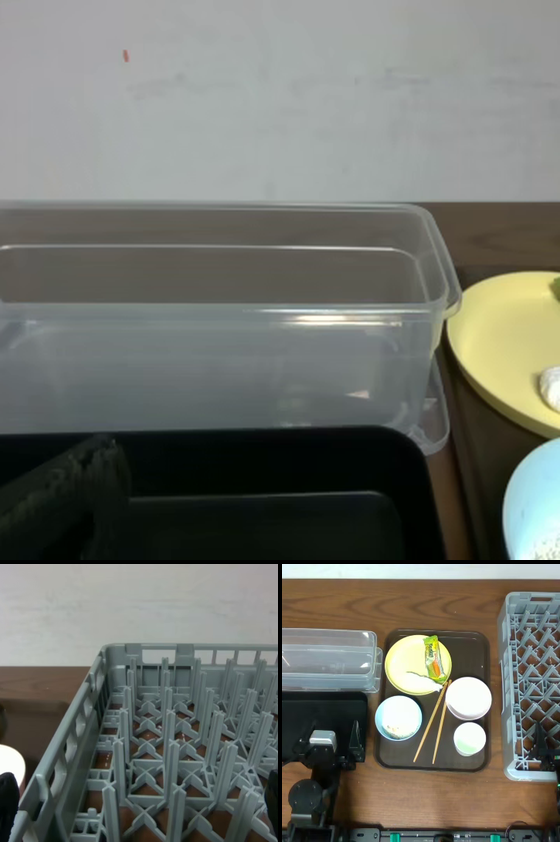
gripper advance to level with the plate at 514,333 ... 258 mm.
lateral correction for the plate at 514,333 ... Right.
